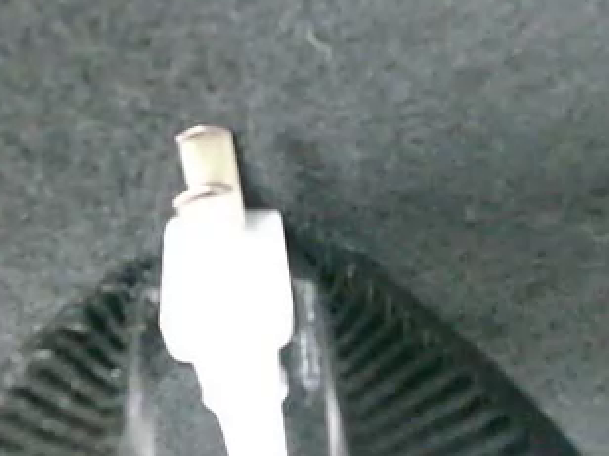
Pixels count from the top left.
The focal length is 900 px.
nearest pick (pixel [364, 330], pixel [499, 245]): pixel [364, 330]
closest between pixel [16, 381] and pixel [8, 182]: pixel [16, 381]
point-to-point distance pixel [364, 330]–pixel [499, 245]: 0.038 meters
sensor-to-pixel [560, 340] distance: 0.151 meters
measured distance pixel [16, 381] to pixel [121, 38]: 0.047 meters
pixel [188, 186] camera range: 0.129 meters
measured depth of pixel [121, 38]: 0.121 meters
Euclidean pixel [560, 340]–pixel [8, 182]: 0.091 meters
